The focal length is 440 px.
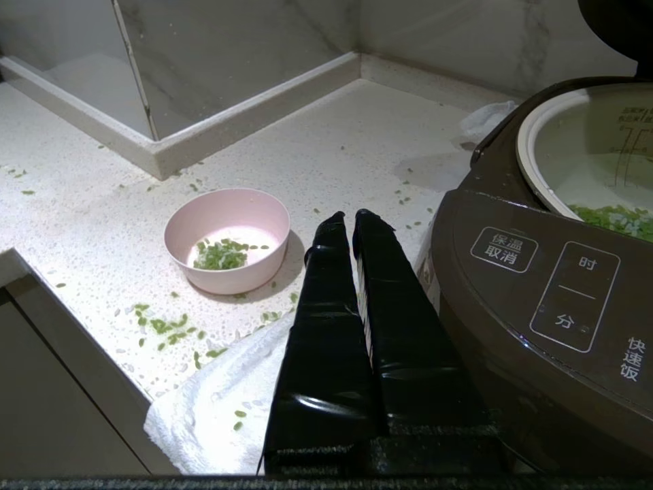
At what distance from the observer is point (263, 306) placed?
15.47 inches

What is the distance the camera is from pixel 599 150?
0.358 meters

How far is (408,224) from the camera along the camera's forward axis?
46.6 cm

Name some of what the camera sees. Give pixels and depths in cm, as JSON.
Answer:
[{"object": "cloth", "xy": [218, 401], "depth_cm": 32.1}, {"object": "bowl", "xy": [228, 238], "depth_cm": 45.3}, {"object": "cooker", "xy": [565, 327], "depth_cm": 14.9}, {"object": "pot", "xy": [633, 164], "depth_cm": 36.4}]

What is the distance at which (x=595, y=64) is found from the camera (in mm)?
540

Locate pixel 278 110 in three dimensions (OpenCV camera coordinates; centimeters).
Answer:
(-7.1, -19.6, 64.3)

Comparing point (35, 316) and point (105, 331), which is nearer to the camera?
point (105, 331)

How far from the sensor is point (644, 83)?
33.1cm

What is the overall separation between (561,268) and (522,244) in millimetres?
17

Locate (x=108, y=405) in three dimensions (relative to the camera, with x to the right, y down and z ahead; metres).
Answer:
(-0.342, 0.252, 0.678)

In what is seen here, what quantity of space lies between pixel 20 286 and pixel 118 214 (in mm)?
134

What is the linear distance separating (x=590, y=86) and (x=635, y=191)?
0.101 m

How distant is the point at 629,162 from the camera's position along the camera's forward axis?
0.364m

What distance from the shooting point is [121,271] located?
0.430m

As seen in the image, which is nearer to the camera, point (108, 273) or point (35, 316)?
point (108, 273)

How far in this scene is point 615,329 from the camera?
14.6 centimetres

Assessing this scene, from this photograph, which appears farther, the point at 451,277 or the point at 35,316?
the point at 35,316

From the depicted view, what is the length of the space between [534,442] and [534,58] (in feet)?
1.875
